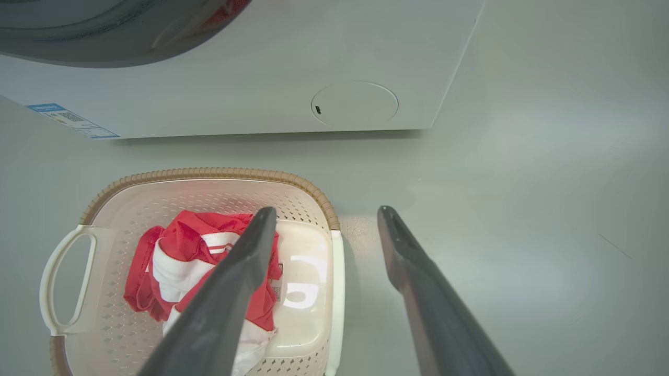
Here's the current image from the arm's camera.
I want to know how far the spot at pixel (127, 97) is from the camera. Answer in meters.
0.337 meters
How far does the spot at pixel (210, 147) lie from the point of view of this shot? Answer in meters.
0.473 meters
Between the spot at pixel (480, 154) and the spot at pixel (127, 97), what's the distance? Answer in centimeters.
51.3 centimeters
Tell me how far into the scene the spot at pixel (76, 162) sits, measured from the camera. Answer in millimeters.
517 millimeters
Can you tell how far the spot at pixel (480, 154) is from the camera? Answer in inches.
15.6 inches
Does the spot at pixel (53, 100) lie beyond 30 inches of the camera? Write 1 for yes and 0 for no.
0
